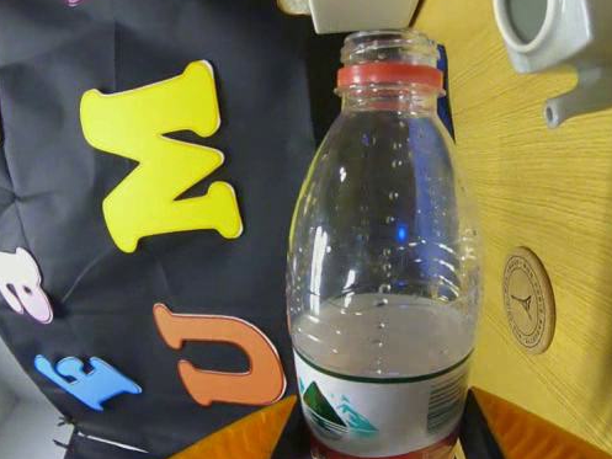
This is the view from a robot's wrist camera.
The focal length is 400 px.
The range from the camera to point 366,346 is 91 mm.
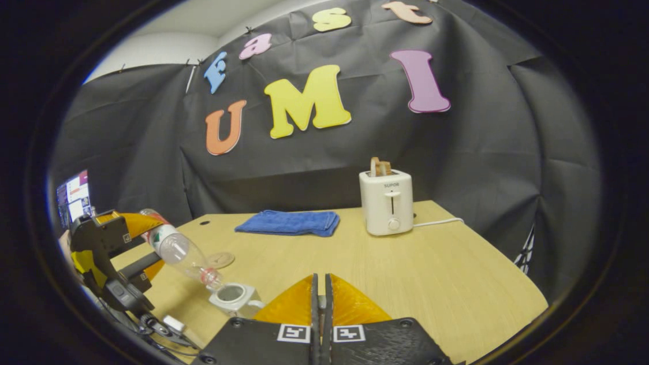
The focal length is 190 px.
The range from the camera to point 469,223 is 613 mm.
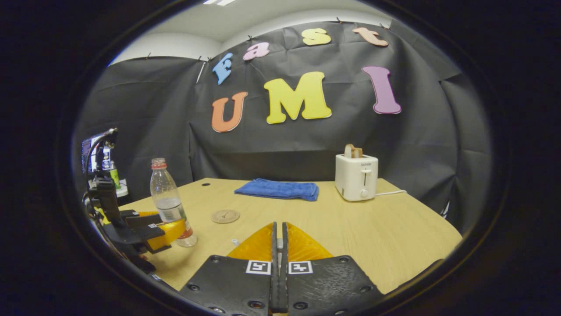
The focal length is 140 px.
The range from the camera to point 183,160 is 1224 mm.
